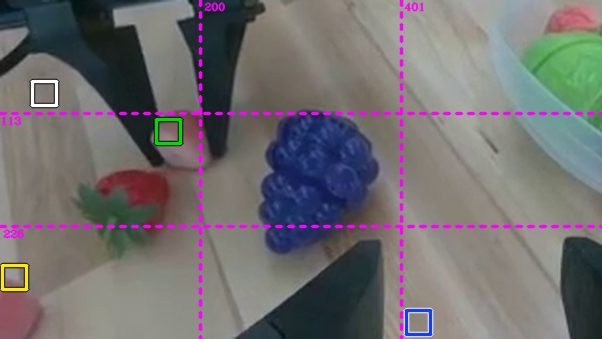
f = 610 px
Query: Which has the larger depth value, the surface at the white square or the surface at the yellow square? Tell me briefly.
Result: The surface at the white square sits farther back.
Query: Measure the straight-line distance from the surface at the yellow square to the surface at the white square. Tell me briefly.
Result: Best guess: 122mm.
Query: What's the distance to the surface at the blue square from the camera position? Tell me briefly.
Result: 249mm or so.
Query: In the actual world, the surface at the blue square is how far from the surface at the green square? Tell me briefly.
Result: Estimated: 154mm.
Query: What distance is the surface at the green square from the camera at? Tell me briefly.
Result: I'd estimate 315mm.
